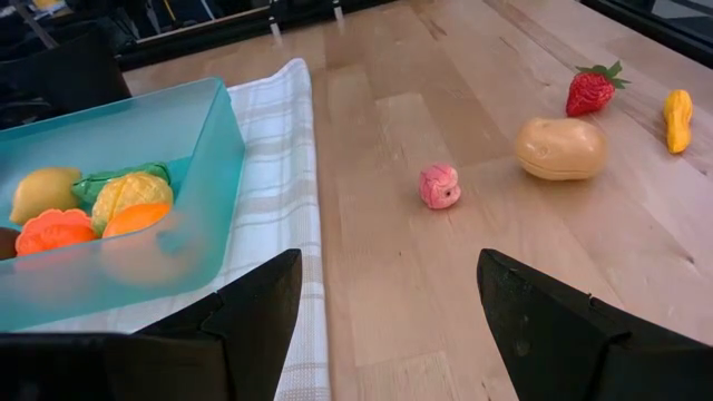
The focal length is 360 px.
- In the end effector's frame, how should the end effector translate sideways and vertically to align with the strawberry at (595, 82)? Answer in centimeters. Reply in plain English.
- The alignment correction needed for the strawberry at (595, 82) in the gripper's frame is 17.0 centimeters to the right and 5.0 centimeters up.
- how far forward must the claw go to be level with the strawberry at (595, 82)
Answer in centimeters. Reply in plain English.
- Measured along the approach axis, the fingertips are short of the strawberry at (595, 82) by 19.3 centimeters.
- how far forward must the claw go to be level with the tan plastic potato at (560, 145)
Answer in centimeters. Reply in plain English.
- Measured along the approach axis, the fingertips are short of the tan plastic potato at (560, 145) by 12.8 centimeters.
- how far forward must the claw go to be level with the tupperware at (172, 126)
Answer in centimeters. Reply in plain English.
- Measured along the approach axis, the fingertips are short of the tupperware at (172, 126) by 24.8 centimeters.
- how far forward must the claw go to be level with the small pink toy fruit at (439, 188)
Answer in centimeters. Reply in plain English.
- Measured along the approach axis, the fingertips are short of the small pink toy fruit at (439, 188) by 13.2 centimeters.
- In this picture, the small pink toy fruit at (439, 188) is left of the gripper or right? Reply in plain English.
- To bring the tool in line with the small pink toy fruit at (439, 188), nudge it right.
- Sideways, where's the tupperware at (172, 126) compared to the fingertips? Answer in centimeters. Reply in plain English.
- The horizontal offset in the image from the tool tip to the tupperware at (172, 126) is 18.9 centimeters to the left.
